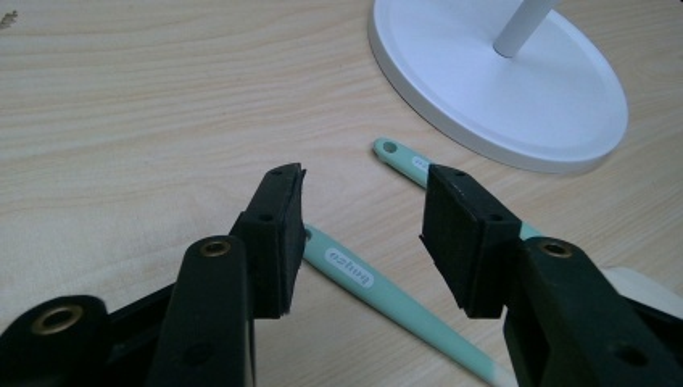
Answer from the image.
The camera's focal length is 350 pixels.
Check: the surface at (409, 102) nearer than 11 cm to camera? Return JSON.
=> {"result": false}
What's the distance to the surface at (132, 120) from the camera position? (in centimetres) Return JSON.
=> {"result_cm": 17.0}
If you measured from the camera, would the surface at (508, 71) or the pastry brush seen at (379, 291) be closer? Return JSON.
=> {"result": "pastry brush seen at (379, 291)"}
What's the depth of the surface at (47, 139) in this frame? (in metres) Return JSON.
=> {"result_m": 0.155}
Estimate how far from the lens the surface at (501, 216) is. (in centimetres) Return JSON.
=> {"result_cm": 8.0}
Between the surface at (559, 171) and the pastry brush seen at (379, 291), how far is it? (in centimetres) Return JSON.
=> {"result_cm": 15.5}
